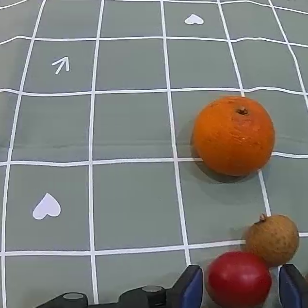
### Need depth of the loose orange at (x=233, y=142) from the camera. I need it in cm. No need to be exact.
18

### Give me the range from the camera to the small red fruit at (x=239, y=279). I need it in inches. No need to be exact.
6

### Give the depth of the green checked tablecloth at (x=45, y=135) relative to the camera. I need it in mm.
207

